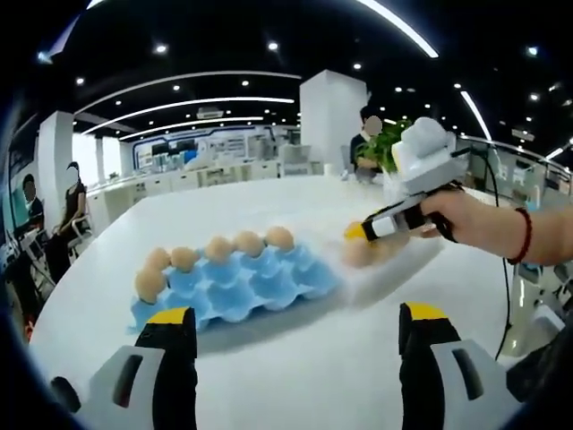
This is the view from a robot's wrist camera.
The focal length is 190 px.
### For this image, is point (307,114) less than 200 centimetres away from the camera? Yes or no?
No

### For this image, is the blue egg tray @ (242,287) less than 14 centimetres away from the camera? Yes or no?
No

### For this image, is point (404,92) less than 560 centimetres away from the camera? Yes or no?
Yes

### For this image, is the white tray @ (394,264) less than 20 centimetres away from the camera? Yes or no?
No

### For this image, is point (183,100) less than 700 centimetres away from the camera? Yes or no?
Yes

